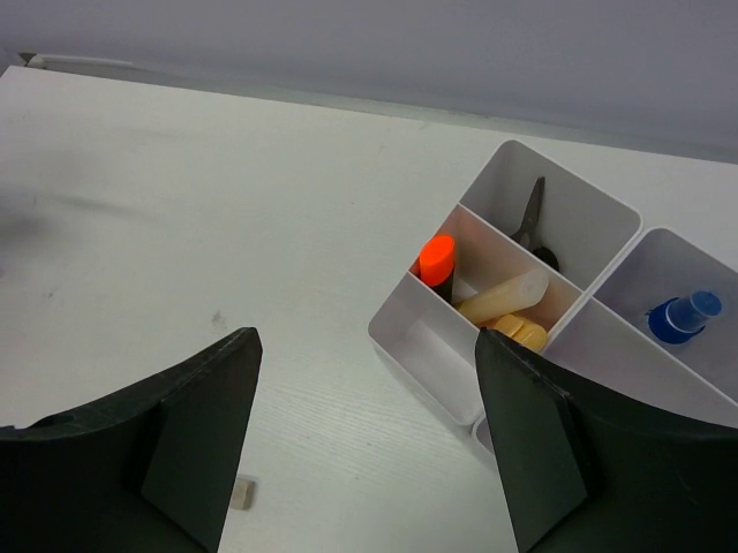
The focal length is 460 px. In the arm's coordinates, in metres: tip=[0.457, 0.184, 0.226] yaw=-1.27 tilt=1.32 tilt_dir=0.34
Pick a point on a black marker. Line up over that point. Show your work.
Black marker: at (437, 259)
Where the gripper would land: (414, 428)
Error right in the image ≈ 0.026 m
Error up in the image ≈ 0.086 m
Image right, in the arm's axes = (cos(yaw), sin(yaw)) = (cos(-1.27), sin(-1.27)) = (0.296, -0.955)
Image up, in the arm's axes = (-sin(yaw), cos(yaw)) = (0.955, 0.296)
Move = error right × image right + error up × image up = 0.026 × (0.296, -0.955) + 0.086 × (0.955, 0.296) = (0.090, 0.001) m
Target = tip + move = (0.457, 0.184) + (0.090, 0.001) = (0.547, 0.185) m
Distance to move = √(0.090² + 0.001²) = 0.090 m
Lined up already (within 0.02 m)? 0.090 ≥ 0.02, so no
